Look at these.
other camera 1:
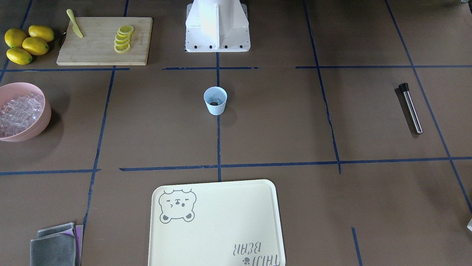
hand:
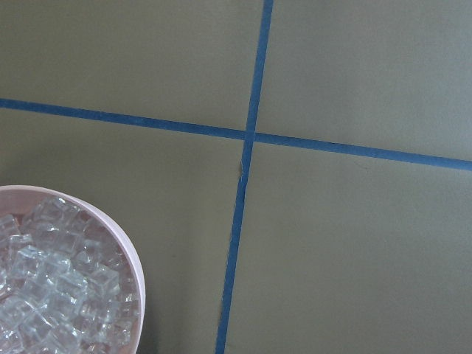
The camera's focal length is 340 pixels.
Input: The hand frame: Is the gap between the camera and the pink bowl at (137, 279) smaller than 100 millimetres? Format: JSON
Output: {"result": false}
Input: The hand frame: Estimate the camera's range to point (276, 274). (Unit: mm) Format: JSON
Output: {"result_mm": 367}
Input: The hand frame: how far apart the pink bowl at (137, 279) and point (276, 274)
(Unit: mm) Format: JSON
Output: {"result_mm": 156}
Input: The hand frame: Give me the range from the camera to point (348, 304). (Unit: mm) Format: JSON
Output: {"result_mm": 367}
